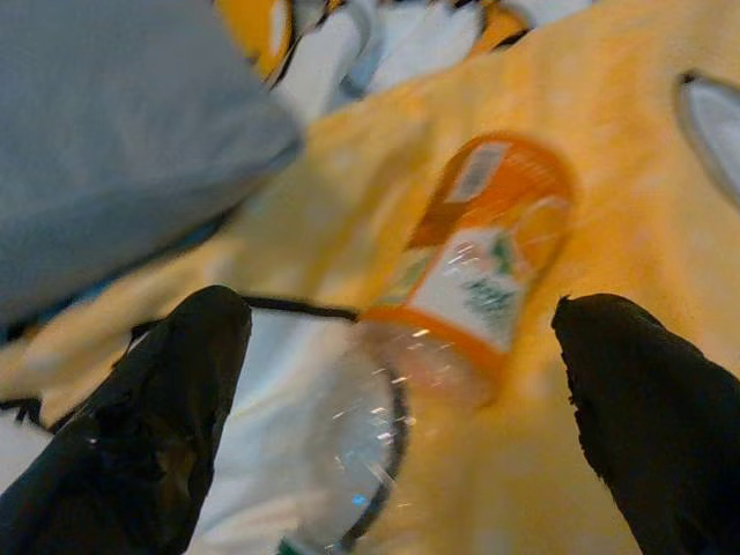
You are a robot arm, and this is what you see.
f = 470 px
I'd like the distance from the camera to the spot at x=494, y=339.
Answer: 17.0 centimetres
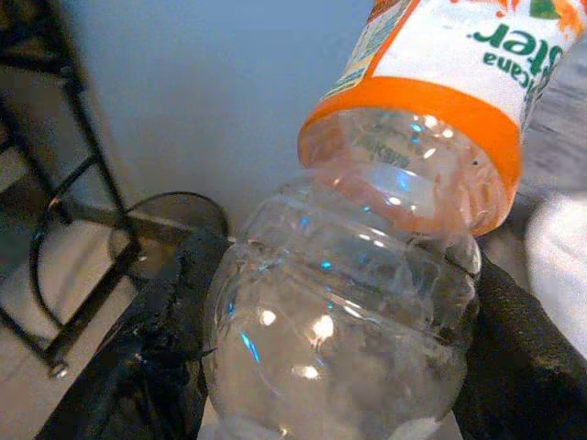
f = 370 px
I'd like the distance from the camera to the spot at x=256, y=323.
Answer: 6.7 centimetres
